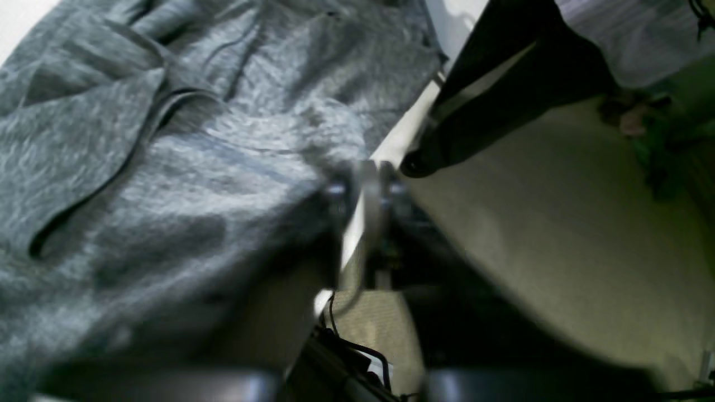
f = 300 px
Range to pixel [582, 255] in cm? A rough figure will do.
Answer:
126
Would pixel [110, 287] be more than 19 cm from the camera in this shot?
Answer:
No
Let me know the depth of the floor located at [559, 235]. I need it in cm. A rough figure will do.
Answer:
123
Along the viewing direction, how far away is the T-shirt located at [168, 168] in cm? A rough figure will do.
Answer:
15
